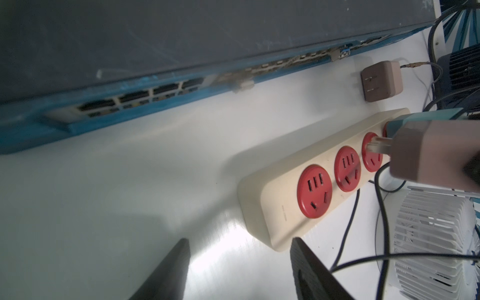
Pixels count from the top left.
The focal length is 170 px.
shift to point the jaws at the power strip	Right: 30 millimeters and up: 13 millimeters
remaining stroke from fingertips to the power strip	25 millimeters
